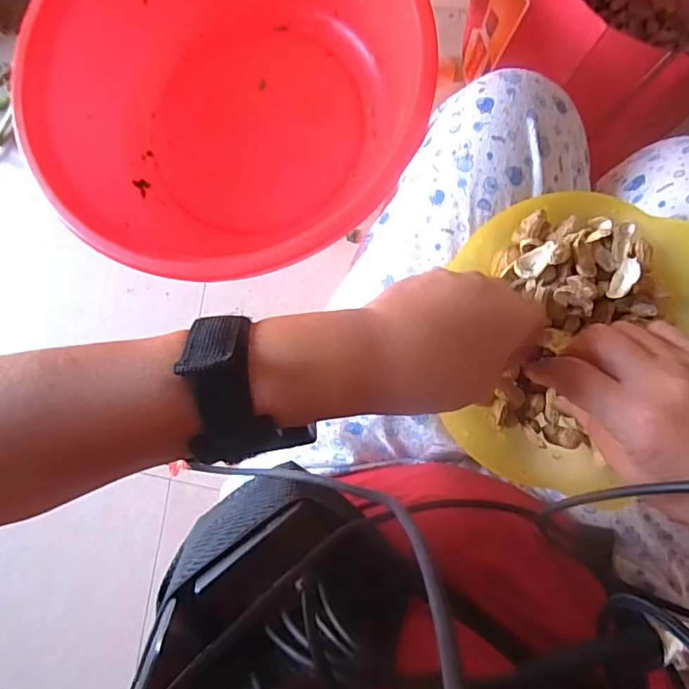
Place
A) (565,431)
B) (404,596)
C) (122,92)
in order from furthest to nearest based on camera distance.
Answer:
(122,92)
(565,431)
(404,596)

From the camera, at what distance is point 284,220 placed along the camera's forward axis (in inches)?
21.39

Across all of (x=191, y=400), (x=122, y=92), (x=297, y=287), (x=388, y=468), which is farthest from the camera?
(x=297, y=287)

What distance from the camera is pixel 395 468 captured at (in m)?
0.381

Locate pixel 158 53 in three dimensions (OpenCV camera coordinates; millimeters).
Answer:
(-199, -314, 541)

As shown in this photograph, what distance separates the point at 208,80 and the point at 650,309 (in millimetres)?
497

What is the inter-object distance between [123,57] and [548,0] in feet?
1.371

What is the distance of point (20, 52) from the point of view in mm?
446

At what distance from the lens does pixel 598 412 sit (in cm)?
25.9

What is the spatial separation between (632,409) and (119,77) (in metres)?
0.554

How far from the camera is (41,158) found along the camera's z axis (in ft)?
1.555

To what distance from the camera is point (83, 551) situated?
33.86 inches

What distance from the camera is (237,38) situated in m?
0.552

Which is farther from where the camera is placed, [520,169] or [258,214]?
[258,214]

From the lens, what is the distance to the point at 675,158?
0.347 meters

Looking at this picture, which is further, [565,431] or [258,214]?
[258,214]

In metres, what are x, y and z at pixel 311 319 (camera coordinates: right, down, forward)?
(-0.015, -0.012, 0.230)

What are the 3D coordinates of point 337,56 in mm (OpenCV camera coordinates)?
(-7, -306, 527)

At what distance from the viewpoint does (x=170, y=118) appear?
559 mm

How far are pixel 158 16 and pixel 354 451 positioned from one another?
48.9 centimetres

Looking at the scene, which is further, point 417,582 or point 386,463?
point 386,463

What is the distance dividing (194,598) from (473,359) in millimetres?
188

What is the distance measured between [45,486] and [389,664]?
170 millimetres
